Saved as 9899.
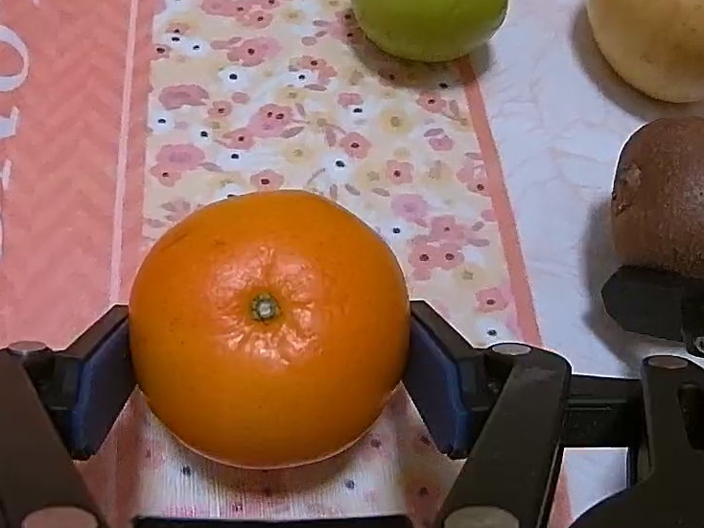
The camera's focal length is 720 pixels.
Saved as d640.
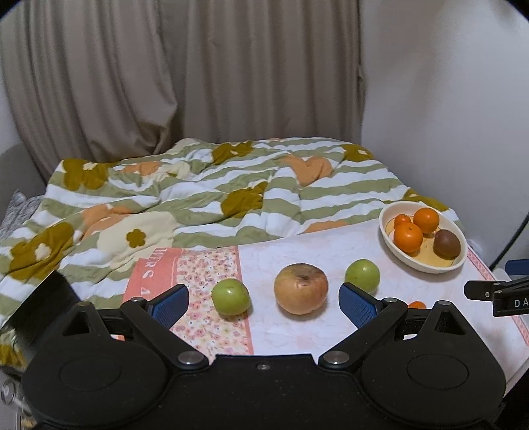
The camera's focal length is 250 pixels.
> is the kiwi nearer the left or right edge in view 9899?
Right
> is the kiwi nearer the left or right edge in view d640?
Right
